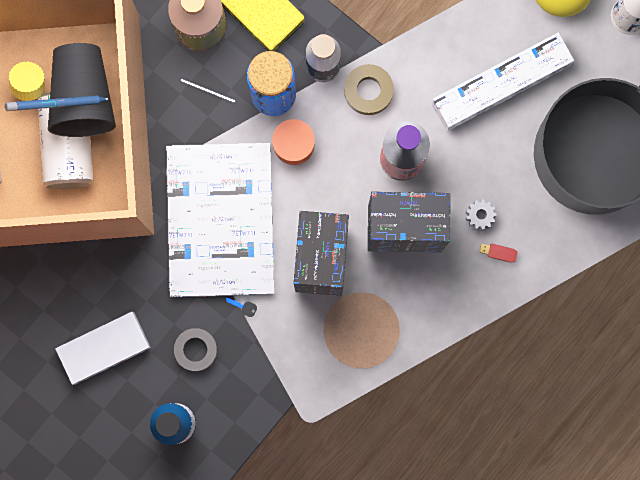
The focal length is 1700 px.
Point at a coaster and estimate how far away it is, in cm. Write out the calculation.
Pixel: (361, 330)
Edge pixels: (362, 292), (362, 368)
Size in the image = 368 - 292 = 76 px
True size ≈ 10.1 cm
Distance = focal length * true size / size in the image = 1700 * 10.1 / 76 = 225.9 cm
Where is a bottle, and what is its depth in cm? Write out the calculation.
Pixel: (172, 423)
Edge pixels: (150, 424), (195, 424)
Size in the image = 195 - 150 = 45 px
True size ≈ 5.9 cm
Distance = focal length * true size / size in the image = 1700 * 5.9 / 45 = 222.9 cm
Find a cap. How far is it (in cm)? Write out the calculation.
Pixel: (26, 81)
Edge pixels: (9, 81), (44, 81)
Size in the image = 44 - 9 = 35 px
True size ≈ 4.5 cm
Distance = focal length * true size / size in the image = 1700 * 4.5 / 35 = 218.6 cm
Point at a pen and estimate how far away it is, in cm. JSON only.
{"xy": [53, 103], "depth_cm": 211.7}
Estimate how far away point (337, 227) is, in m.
2.119
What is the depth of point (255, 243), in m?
2.262
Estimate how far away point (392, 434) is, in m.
2.881
